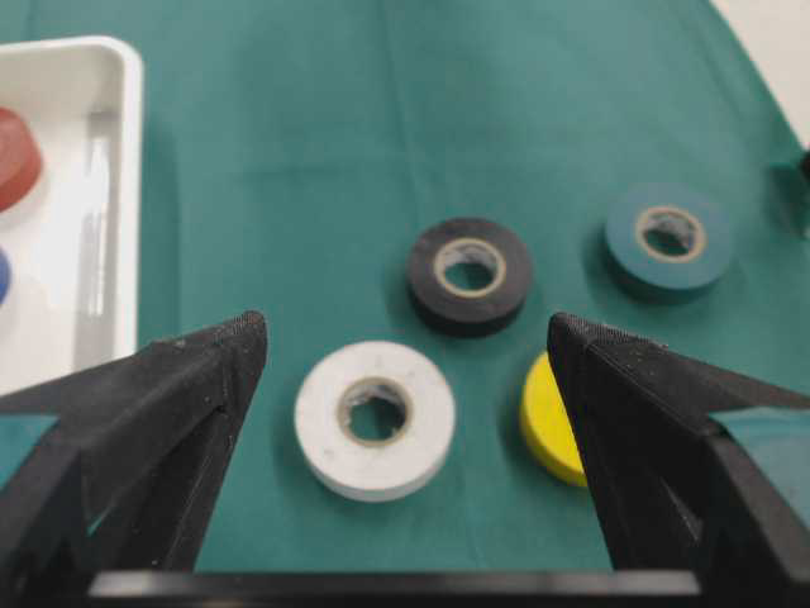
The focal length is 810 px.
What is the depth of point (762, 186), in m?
0.49
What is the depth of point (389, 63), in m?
0.54
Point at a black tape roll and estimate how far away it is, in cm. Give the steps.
Position in the image: (468, 313)
Opposite edges: (409, 277), (530, 277)
Apparent span = 530 - 409 = 121 px
Real span ≈ 6.5 cm
Depth = focal length × real span / apparent span = 810 × 6.5 / 121 = 43.5 cm
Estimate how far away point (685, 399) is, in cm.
10.9
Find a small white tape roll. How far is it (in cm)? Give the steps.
Position in the image: (372, 471)
Opposite edges: (295, 421), (453, 421)
Apparent span = 453 - 295 = 158 px
Real span ≈ 7.6 cm
Depth = focal length × real span / apparent span = 810 × 7.6 / 158 = 39.0 cm
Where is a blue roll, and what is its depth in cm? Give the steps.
Position in the image: (671, 246)
Opposite edges: (606, 241), (732, 241)
Apparent span = 732 - 606 = 126 px
Real span ≈ 7.1 cm
Depth = focal length × real span / apparent span = 810 × 7.1 / 126 = 45.6 cm
